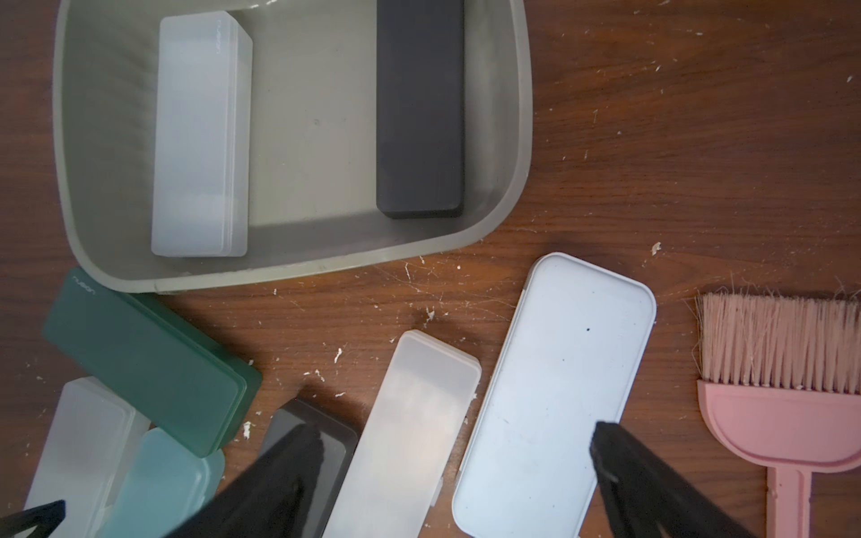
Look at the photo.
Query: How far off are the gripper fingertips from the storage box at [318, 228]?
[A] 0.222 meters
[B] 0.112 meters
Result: A
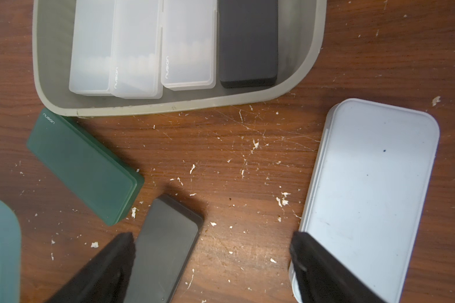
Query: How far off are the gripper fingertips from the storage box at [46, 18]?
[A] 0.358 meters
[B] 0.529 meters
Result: A
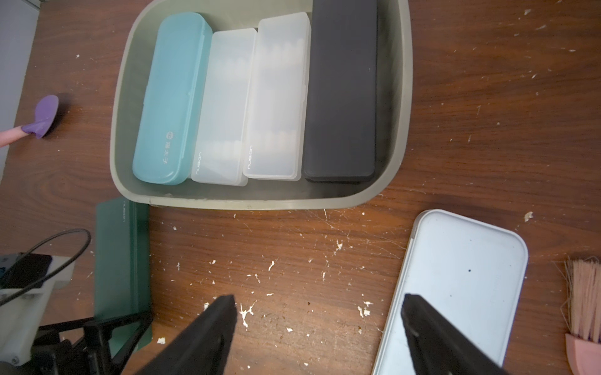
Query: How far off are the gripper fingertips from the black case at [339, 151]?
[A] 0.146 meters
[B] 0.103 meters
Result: A
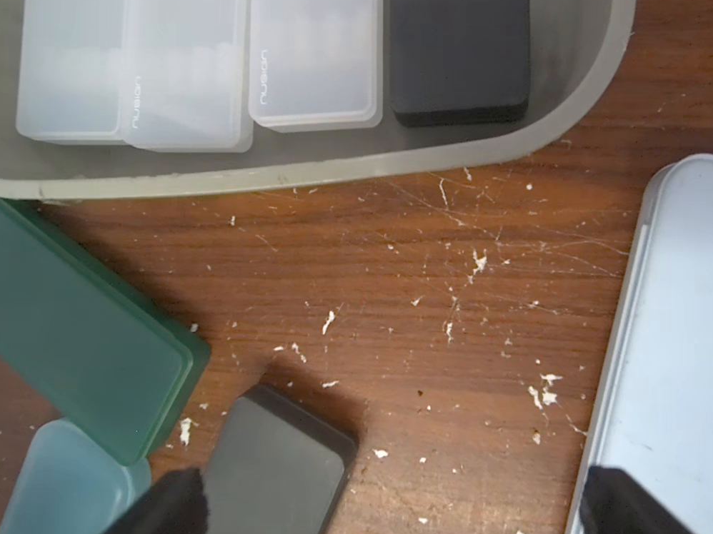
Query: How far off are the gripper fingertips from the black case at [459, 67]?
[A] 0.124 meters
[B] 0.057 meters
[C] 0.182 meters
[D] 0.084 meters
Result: C
